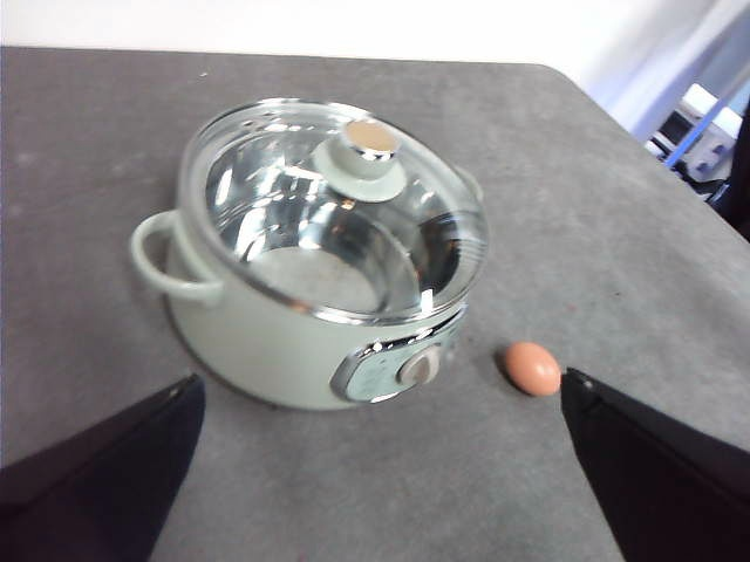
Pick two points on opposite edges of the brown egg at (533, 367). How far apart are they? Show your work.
Real span: about 4.5 cm
Edge pixels: (516, 385), (549, 352)
Apparent span = sqrt((549 - 516)^2 + (385 - 352)^2) = 47 px
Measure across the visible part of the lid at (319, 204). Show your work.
Real span: about 23.2 cm
Edge pixels: (193, 138), (470, 284)
Apparent span = sqrt((470 - 193)^2 + (284 - 138)^2) = 313 px
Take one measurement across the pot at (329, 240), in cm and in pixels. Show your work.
Real span: about 22.5 cm
Edge pixels: (179, 172), (450, 340)
Apparent span = sqrt((450 - 179)^2 + (340 - 172)^2) = 319 px
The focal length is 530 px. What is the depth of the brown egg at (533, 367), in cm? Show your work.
Depth = focal length * real span / apparent span = 530 * 4.5 / 47 = 50.7 cm
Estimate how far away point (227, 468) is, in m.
0.39
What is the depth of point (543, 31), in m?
1.04
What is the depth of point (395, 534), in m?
0.40
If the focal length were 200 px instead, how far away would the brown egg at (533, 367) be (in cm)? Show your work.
Depth = focal length * real span / apparent span = 200 * 4.5 / 47 = 19.1 cm
